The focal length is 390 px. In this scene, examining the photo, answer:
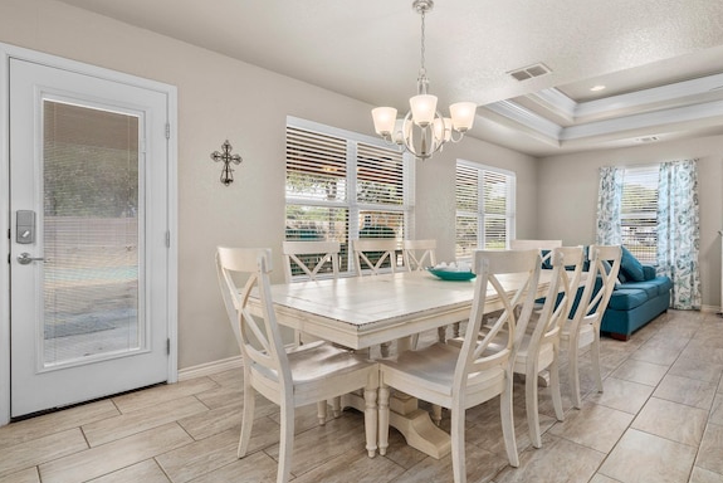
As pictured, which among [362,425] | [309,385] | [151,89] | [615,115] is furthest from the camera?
[615,115]

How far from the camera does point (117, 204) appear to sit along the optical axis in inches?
102

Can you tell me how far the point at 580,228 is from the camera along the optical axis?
635 centimetres

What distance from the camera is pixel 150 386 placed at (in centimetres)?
274

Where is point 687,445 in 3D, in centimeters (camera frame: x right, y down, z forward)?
(164, 102, 191)

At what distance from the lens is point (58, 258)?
2.40m

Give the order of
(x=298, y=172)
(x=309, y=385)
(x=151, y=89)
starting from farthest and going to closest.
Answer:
(x=298, y=172) > (x=151, y=89) > (x=309, y=385)

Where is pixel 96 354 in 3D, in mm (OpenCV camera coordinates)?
(-1657, 703, 2535)

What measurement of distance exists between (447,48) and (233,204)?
199cm

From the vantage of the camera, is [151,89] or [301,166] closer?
[151,89]

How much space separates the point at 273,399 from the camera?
1683 millimetres

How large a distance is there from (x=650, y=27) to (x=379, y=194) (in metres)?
2.58

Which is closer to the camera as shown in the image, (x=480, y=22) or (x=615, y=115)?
(x=480, y=22)

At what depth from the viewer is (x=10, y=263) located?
7.40 ft

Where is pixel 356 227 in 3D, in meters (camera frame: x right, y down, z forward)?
(-0.05, -0.15, 3.96)

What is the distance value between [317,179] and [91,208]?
1.76m

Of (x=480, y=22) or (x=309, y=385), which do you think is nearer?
(x=309, y=385)

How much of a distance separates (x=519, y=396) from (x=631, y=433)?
0.65 metres

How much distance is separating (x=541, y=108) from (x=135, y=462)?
17.1 ft

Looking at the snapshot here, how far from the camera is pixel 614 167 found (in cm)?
588

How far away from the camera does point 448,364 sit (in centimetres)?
187

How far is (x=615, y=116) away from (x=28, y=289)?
632 cm

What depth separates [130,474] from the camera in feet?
5.87
